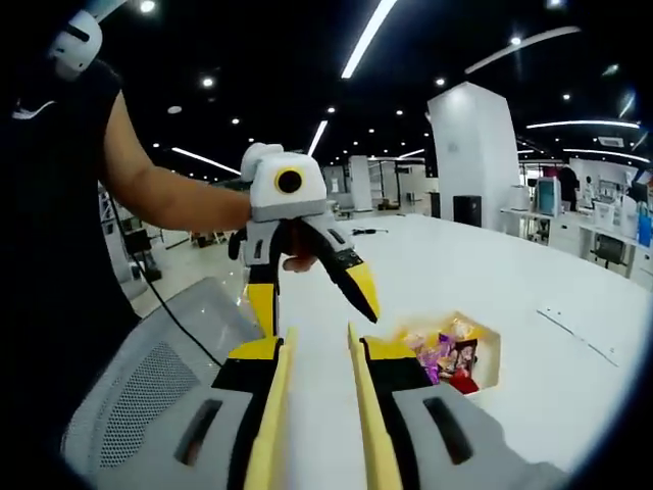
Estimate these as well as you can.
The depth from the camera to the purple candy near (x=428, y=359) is 0.235 m.
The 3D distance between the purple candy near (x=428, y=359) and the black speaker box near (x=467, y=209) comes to 2.841 m.
